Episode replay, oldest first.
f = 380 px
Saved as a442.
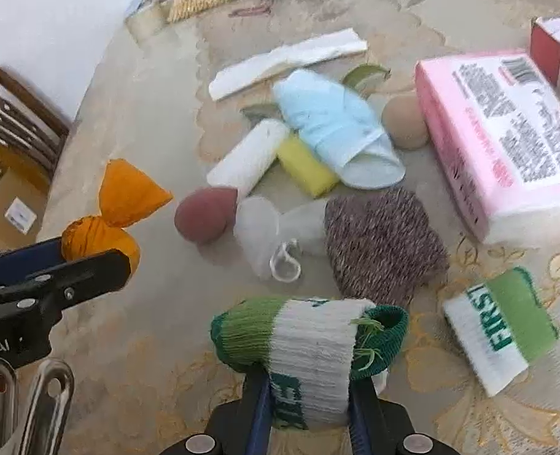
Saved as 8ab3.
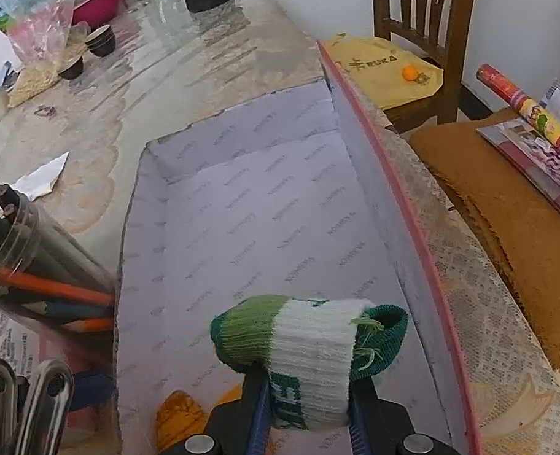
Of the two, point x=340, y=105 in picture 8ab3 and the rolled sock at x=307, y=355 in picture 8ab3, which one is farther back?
That would be point x=340, y=105 in picture 8ab3.
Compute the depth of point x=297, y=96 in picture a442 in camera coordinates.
The depth is 277 mm.
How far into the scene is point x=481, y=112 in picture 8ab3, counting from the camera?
The camera is 1201 mm from point x=481, y=112 in picture 8ab3.
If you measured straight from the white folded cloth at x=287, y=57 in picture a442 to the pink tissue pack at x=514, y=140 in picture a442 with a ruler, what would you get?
299 mm
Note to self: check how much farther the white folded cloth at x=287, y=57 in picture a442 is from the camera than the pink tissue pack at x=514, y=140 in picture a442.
The white folded cloth at x=287, y=57 in picture a442 sits 227 mm further back.
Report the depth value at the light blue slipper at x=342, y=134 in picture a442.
242 mm from the camera.
